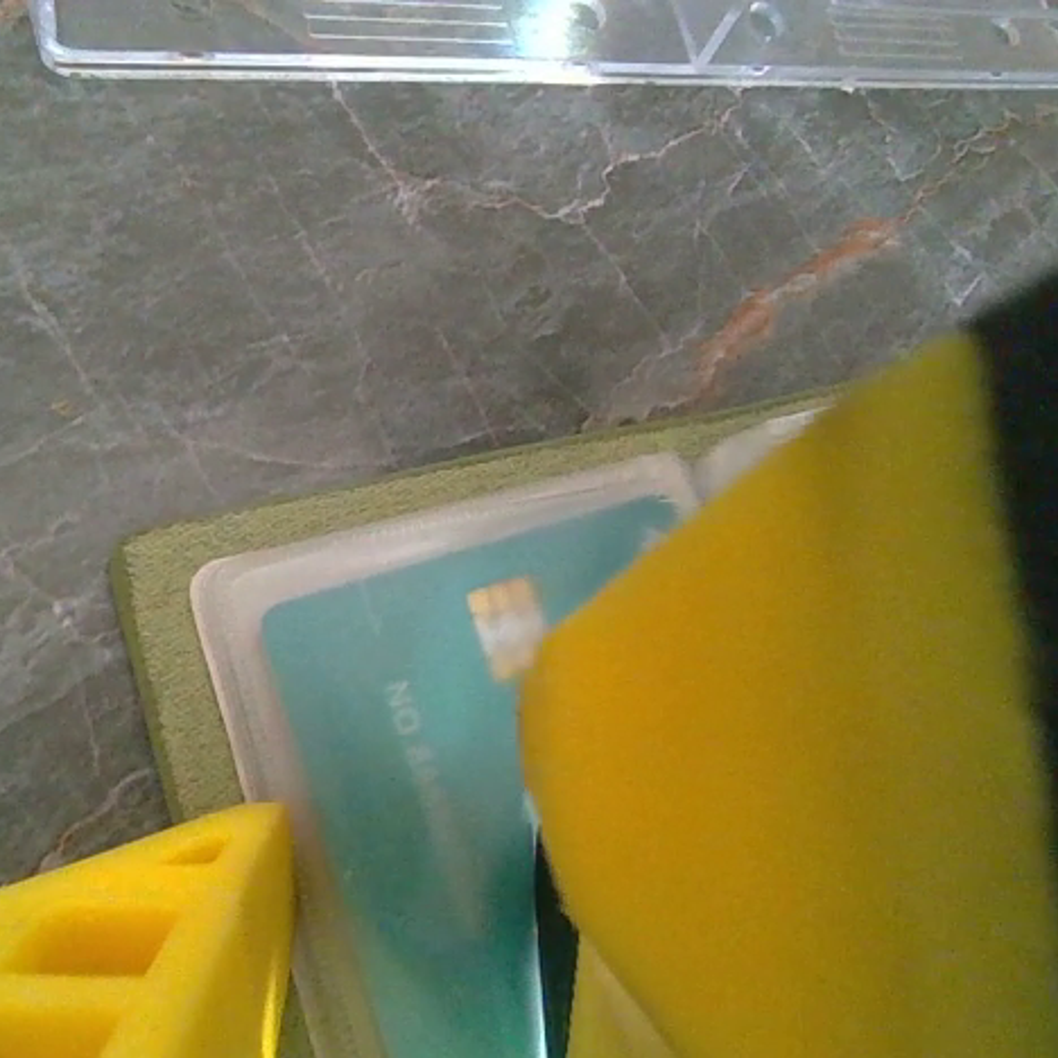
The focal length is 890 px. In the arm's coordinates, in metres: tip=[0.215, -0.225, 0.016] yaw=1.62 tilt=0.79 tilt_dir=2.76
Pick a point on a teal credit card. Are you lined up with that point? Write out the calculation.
Teal credit card: at (399, 665)
Spot straight below the gripper: (416, 873)
Error right in the image ≈ -0.002 m
Error up in the image ≈ 0.021 m
Image right, in the arm's axes = (cos(yaw), sin(yaw)) = (cos(1.62), sin(1.62)) = (-0.049, 0.999)
Image up, in the arm's axes = (-sin(yaw), cos(yaw)) = (-0.999, -0.049)
Move = error right × image right + error up × image up = -0.002 × (-0.049, 0.999) + 0.021 × (-0.999, -0.049) = (-0.021, -0.003) m
New position = tip + move = (0.215, -0.225) + (-0.021, -0.003) = (0.194, -0.228) m
Length of the move = √((-0.021)² + (-0.003)²) = 0.021 m
Lined up (within 0.02 m)? 0.021 ≥ 0.02, so no
